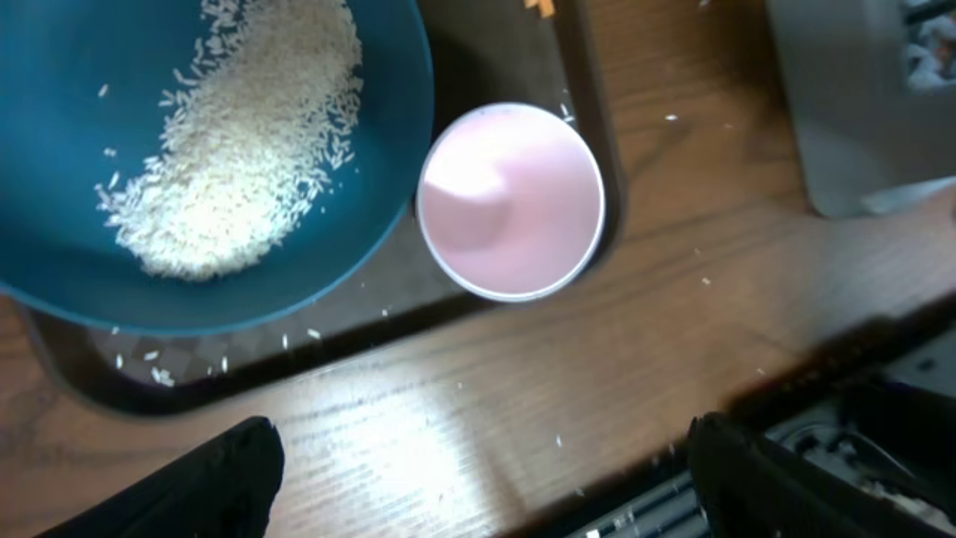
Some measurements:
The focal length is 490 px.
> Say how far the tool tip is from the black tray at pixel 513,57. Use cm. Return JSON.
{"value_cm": 23.1}
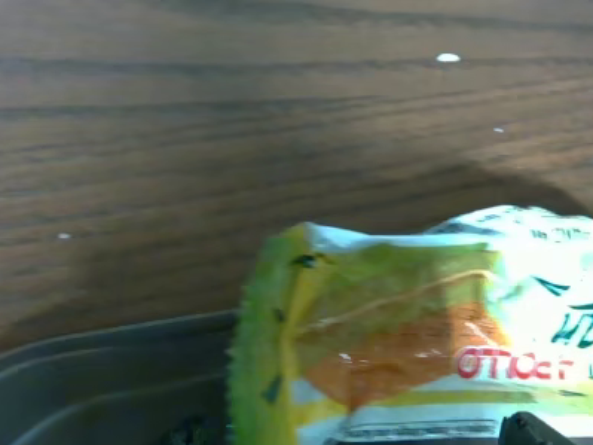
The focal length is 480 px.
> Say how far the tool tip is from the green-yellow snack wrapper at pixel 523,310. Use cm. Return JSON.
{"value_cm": 4.9}
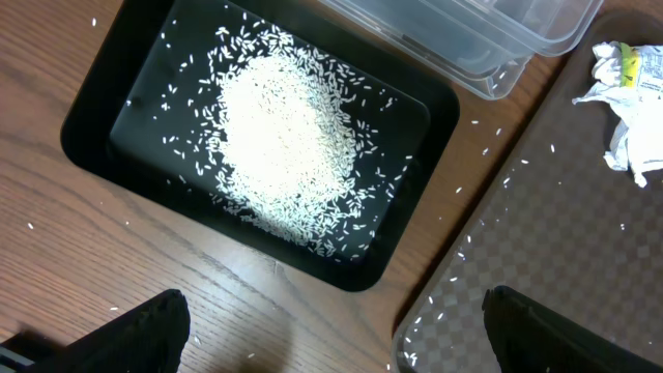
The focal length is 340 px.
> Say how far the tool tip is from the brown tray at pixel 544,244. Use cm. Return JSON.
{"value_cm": 30.4}
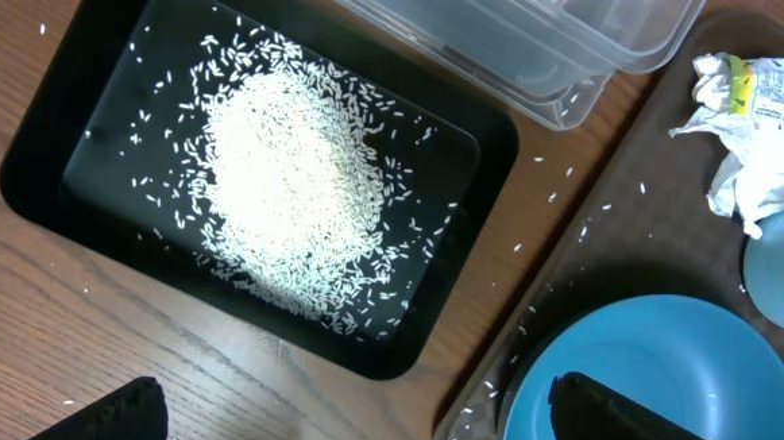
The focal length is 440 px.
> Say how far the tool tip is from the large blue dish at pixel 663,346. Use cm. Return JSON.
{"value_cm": 31.7}
